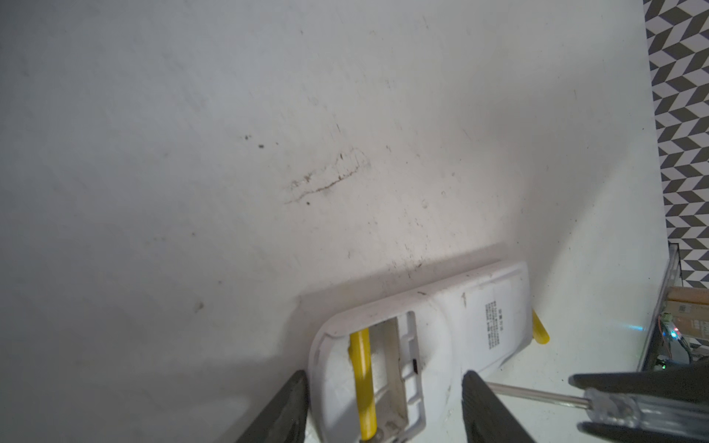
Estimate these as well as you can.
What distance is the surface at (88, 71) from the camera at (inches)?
Roughly 2.6 in.
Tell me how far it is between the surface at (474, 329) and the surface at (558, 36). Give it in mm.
Roughly 250 mm.
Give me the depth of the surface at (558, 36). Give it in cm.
Roughly 21.9 cm.
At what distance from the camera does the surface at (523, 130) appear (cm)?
Roughly 18.5 cm.
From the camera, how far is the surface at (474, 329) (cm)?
Roughly 14.2 cm.
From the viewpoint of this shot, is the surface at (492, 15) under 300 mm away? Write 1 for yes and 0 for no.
1
